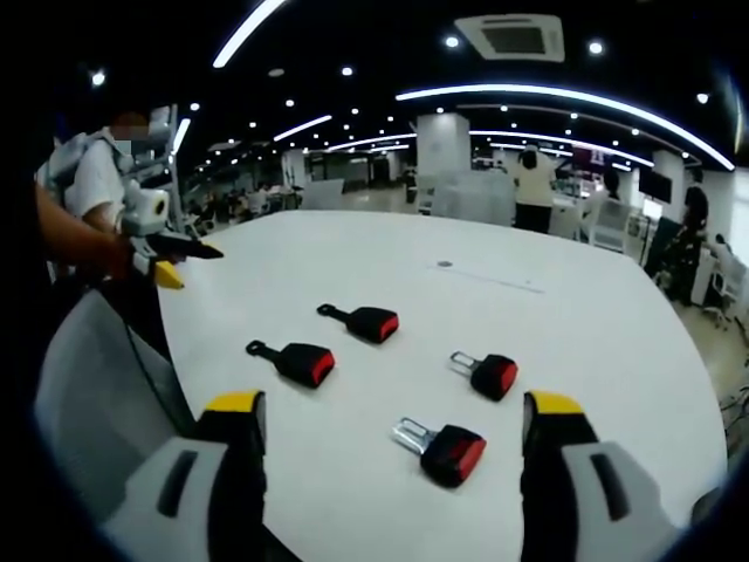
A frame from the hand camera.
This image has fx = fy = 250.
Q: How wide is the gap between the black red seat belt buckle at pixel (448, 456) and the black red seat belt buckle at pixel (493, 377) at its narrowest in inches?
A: 2.8
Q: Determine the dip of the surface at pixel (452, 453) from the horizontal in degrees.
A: 7
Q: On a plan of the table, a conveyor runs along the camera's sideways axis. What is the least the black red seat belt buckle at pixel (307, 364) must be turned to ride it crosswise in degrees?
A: 64
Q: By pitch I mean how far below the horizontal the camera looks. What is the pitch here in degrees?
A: 25
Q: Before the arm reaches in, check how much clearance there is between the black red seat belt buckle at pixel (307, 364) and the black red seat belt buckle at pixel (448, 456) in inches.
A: 4.1
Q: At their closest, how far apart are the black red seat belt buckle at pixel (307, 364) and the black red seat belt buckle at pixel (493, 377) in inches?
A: 5.8
